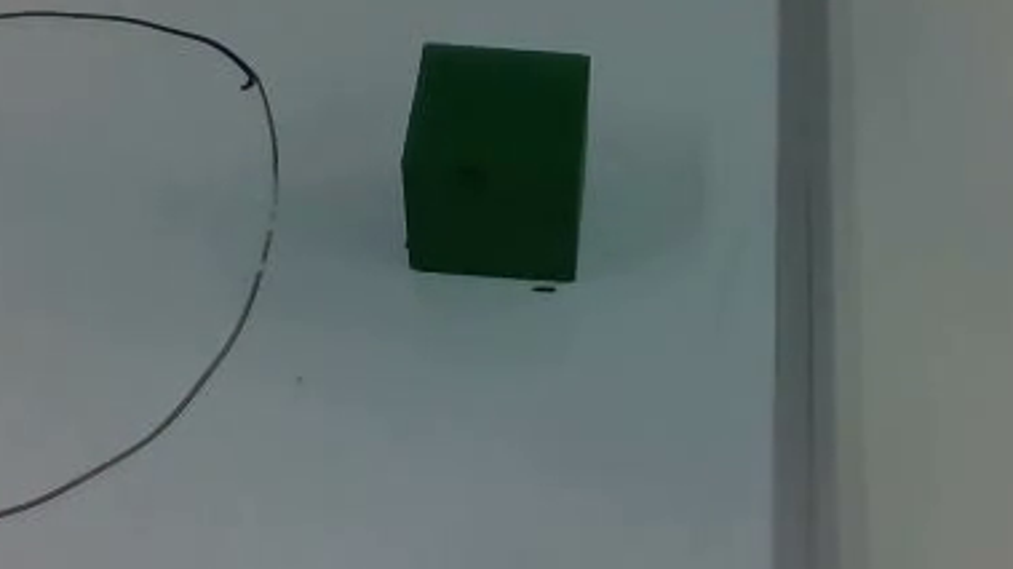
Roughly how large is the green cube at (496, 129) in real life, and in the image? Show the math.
Actual size ~ 6.7 cm
Edge pixels: (485, 276), (502, 50)
Size in the image = sqrt((502 - 485)**2 + (276 - 50)**2) = 227 px
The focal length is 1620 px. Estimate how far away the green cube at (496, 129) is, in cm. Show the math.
Depth = focal length * actual size / size in the image = 1620 * 6.7 / 227 = 47.8 cm
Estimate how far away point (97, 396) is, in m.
0.46
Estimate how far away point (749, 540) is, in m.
0.43
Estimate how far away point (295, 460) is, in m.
0.45
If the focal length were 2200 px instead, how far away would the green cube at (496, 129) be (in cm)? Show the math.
Depth = focal length * actual size / size in the image = 2200 * 6.7 / 227 = 64.9 cm
